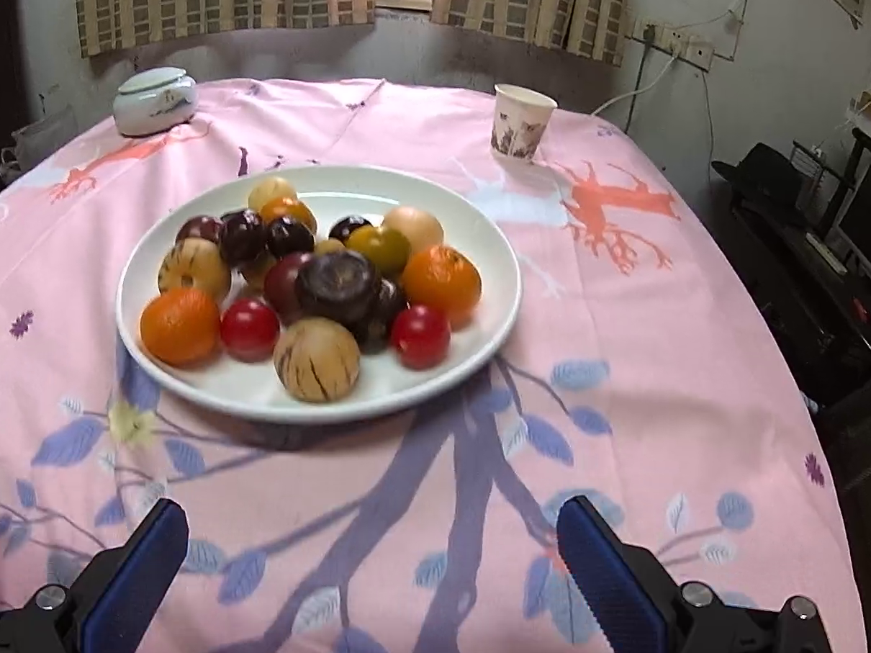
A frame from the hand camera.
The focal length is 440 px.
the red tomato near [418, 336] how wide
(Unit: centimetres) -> 3.1
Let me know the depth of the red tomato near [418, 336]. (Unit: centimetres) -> 22.5
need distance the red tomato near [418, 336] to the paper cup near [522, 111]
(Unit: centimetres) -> 34.5
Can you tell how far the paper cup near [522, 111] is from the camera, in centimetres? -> 39.7
